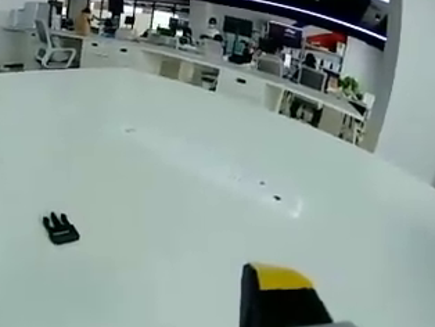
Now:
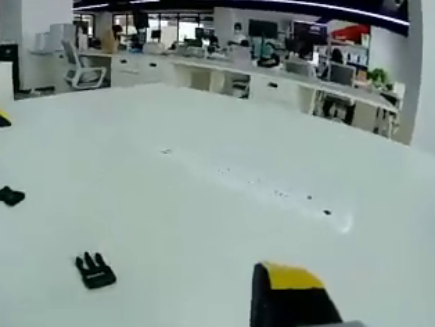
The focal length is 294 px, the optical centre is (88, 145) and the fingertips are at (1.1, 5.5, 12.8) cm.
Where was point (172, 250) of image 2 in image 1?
[132, 217]
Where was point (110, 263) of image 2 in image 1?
[74, 223]
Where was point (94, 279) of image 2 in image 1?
[60, 236]
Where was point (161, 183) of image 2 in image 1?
[124, 159]
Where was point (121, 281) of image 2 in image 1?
[84, 239]
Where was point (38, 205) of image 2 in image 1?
[8, 170]
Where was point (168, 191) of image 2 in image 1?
[130, 167]
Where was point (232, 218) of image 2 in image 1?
[191, 196]
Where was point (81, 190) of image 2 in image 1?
[48, 159]
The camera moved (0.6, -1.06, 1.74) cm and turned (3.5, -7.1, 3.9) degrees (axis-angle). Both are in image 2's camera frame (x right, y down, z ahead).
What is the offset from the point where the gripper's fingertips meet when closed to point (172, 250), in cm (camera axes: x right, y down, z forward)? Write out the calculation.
In image 1: (132, 217)
Lens distortion: too large to triangulate
Estimated depth ~ 22.7 cm
Right of the camera ~ 6.9 cm
Down from the camera ~ 8.7 cm
From the fingertips = (right, down, depth) - fingertips = (6.9, 8.7, 22.7) - (1.1, 5.5, 12.8) = (5.8, 3.2, 9.9) cm
If I closed now, would that point be between the fingertips? no
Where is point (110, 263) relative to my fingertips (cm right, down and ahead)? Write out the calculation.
In image 1: (74, 223)
Lens distortion: too large to triangulate
Estimated depth ~ 21.1 cm
Right of the camera ~ 1.7 cm
Down from the camera ~ 9.0 cm
From the fingertips = (right, down, depth) - fingertips = (1.7, 9.0, 21.1) - (1.1, 5.5, 12.8) = (0.6, 3.5, 8.3) cm
If I closed now, would that point be between the fingertips? no
